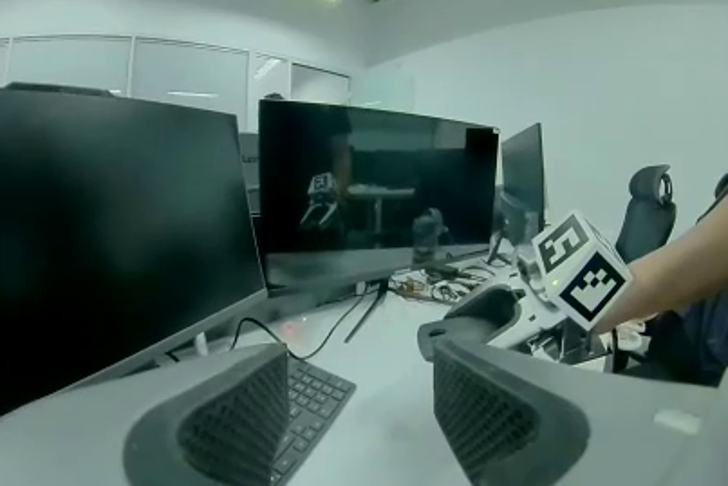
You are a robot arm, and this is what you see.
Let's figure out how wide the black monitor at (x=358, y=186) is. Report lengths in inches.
~14 in
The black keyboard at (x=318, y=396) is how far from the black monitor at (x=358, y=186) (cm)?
~38 cm
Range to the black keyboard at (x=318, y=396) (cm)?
~36 cm
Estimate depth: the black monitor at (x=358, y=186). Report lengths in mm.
~543 mm
